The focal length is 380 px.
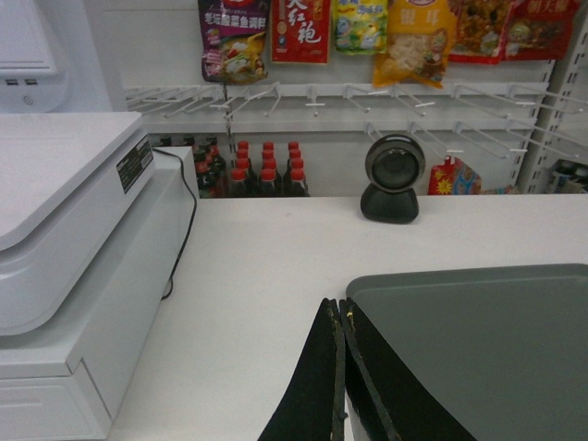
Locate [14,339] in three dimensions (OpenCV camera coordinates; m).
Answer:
(-0.193, 0.083, 0.261)

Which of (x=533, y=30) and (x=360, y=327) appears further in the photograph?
(x=533, y=30)

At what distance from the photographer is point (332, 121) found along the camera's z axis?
3.447 ft

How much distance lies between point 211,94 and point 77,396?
861 millimetres

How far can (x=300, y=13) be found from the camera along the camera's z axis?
89.2 centimetres

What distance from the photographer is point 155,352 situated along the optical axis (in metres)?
0.39

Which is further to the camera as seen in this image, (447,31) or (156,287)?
(447,31)

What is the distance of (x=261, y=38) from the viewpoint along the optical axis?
89.7 centimetres

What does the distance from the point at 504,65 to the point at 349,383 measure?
3.764 feet

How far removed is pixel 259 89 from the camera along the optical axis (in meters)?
0.99

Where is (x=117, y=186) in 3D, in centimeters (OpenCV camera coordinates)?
(-17.2, -3.4, 36.9)

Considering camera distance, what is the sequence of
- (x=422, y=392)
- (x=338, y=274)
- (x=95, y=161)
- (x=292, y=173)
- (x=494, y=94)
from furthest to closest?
(x=494, y=94)
(x=292, y=173)
(x=338, y=274)
(x=95, y=161)
(x=422, y=392)

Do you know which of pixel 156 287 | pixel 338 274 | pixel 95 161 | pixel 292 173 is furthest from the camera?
pixel 292 173

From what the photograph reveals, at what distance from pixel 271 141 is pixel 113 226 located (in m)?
0.76

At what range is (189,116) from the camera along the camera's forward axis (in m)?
1.03

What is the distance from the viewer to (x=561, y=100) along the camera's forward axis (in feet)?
3.42

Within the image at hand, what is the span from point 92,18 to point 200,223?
12.18 inches

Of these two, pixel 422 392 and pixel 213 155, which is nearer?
pixel 422 392

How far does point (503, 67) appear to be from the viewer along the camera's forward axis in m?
0.99

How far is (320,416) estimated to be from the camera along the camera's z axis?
6.2 cm

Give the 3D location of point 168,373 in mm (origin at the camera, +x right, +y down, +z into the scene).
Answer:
(-122, 150, 365)

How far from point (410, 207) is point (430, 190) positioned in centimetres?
58.1

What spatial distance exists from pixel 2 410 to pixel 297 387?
1.010ft
